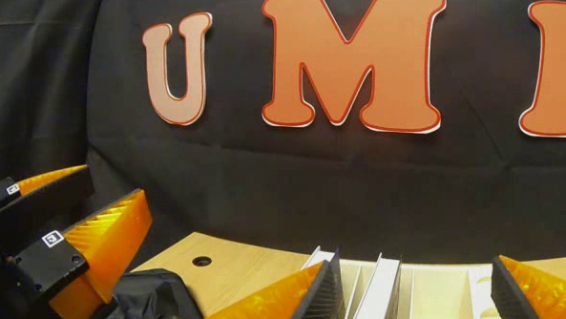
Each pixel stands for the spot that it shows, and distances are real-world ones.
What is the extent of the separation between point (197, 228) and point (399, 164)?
2.212 ft

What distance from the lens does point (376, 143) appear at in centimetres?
58.0

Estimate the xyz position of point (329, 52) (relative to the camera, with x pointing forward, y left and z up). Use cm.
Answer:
(55.1, -7.9, 23.3)

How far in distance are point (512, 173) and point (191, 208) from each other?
2.834ft

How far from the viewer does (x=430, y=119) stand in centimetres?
51.0

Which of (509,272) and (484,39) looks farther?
(484,39)

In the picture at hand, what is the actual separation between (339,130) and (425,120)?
0.569 ft

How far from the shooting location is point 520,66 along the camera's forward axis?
399 millimetres

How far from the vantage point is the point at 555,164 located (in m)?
0.43

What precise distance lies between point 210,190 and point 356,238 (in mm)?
417

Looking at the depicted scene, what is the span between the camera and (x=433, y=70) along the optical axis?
47.6cm

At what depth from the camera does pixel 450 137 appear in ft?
1.66

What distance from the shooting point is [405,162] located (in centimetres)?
56.9

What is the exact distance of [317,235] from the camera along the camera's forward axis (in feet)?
2.42

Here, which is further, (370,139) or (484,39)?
(370,139)

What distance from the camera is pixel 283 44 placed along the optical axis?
590 millimetres

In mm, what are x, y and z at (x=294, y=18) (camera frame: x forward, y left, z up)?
(562, -2, 317)

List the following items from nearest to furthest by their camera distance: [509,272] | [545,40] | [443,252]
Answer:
[509,272], [545,40], [443,252]

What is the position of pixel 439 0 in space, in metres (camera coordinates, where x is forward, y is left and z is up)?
(0.428, -0.257, 0.331)

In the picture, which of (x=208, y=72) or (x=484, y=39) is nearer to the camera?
(x=484, y=39)

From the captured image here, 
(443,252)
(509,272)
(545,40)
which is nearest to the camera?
(509,272)

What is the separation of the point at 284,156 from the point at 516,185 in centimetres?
50.9

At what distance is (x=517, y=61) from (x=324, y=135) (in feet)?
1.38
